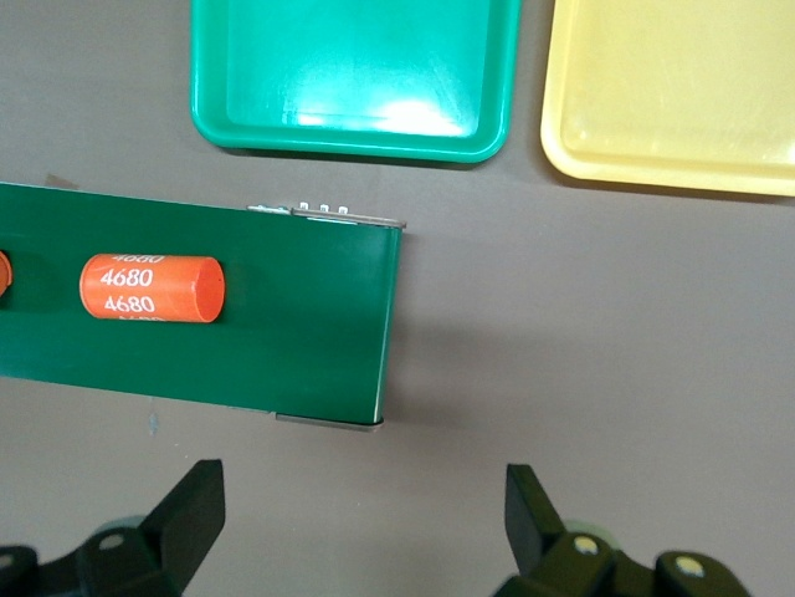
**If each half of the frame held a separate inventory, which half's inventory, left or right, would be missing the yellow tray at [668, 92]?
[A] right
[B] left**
B

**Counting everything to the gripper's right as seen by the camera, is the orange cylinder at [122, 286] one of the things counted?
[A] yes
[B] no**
B

